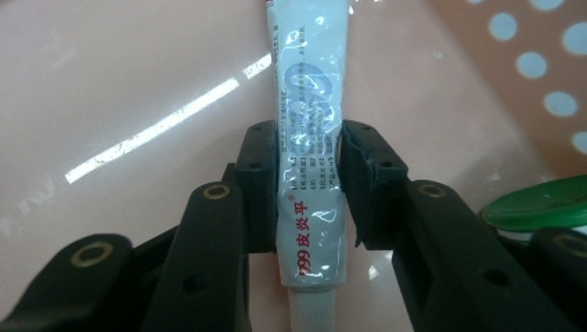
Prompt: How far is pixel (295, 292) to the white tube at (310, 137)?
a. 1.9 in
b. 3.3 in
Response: a

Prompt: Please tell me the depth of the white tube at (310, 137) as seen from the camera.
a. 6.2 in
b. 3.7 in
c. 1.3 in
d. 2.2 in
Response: b

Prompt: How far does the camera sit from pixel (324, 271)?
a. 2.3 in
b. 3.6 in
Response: b

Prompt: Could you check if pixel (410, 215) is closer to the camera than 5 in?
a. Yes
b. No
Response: a

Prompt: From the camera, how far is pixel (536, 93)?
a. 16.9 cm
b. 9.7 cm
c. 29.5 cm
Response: b

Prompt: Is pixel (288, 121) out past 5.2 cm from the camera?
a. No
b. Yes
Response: b

